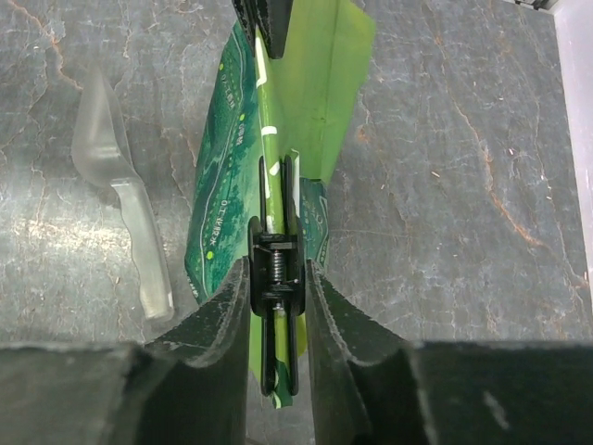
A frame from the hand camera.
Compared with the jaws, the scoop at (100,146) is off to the left.
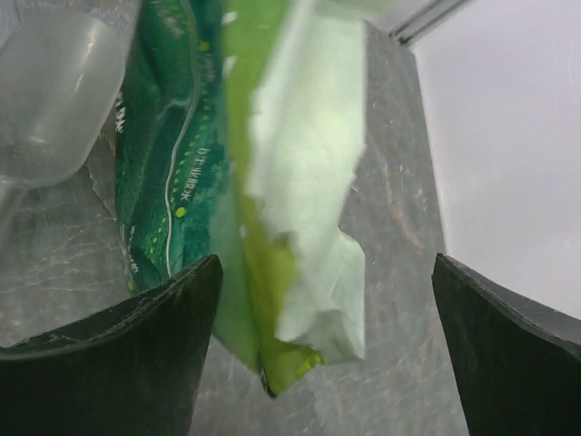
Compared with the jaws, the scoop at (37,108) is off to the left.
